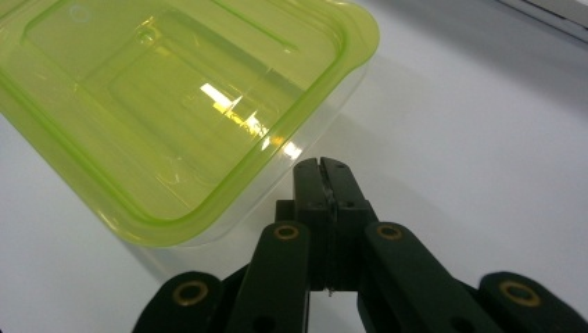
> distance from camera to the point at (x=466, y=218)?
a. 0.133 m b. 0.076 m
a.
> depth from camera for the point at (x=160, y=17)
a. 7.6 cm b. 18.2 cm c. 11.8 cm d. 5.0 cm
b.
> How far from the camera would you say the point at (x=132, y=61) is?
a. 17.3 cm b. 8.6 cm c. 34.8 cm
a.
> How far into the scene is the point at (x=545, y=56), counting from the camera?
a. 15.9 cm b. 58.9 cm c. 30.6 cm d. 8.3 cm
a.
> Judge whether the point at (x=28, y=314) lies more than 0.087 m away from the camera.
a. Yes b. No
a.
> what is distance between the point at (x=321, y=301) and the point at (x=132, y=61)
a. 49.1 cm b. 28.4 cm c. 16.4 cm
c.
